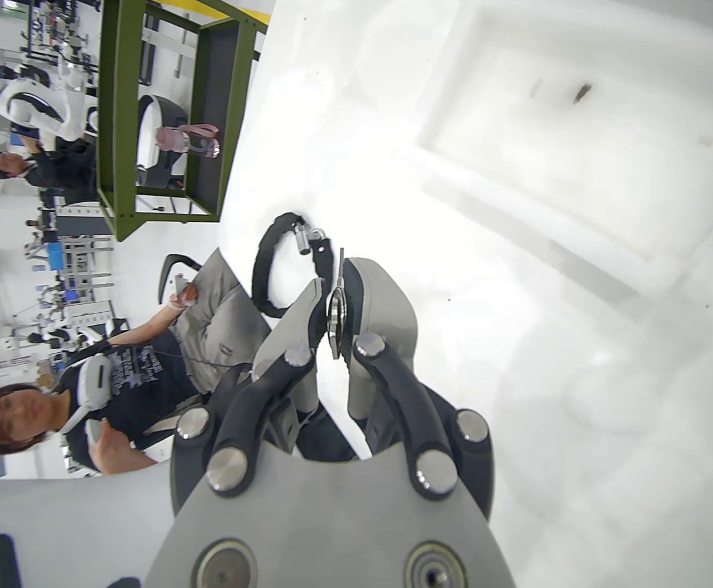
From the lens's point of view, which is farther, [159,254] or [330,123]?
[159,254]

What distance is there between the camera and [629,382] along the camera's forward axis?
0.23 meters

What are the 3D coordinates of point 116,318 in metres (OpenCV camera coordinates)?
(-4.277, 0.454, 4.576)

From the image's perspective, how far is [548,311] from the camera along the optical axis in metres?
0.26

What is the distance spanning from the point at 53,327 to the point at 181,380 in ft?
19.45

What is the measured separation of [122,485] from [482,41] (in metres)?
0.72

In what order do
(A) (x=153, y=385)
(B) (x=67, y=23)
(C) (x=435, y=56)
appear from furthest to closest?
1. (B) (x=67, y=23)
2. (A) (x=153, y=385)
3. (C) (x=435, y=56)

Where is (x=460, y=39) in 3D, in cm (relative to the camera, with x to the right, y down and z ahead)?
(9.5, -23.1, 23.0)

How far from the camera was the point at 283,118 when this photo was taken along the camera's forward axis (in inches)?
18.04

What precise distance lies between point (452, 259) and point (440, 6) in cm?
27.9

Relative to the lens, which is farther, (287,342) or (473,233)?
(473,233)

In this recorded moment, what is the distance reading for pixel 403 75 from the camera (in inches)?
12.27

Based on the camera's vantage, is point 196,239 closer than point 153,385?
No

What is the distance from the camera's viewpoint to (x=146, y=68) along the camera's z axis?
247.3 cm

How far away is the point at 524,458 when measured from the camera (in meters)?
0.29

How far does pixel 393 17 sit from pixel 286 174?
273 millimetres

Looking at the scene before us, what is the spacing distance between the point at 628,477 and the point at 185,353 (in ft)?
3.55

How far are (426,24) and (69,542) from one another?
740 mm

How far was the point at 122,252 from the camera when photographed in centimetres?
429.6

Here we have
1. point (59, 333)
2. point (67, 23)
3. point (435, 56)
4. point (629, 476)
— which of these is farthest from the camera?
point (59, 333)

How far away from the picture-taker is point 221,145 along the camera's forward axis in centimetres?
101.1

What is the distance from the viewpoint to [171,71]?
85.78 inches

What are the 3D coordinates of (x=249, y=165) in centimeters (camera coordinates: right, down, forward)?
(-22.4, -26.5, 54.6)
